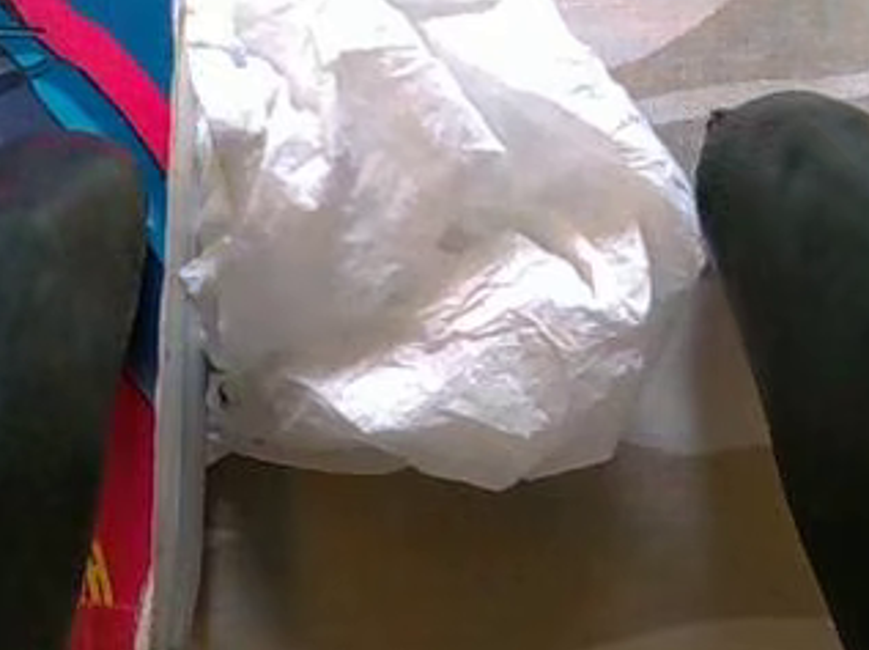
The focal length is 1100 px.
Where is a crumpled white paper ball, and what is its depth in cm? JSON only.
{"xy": [426, 207], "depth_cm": 9.0}
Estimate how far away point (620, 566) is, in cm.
10.4
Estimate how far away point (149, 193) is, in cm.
10.6
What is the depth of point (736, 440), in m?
0.104
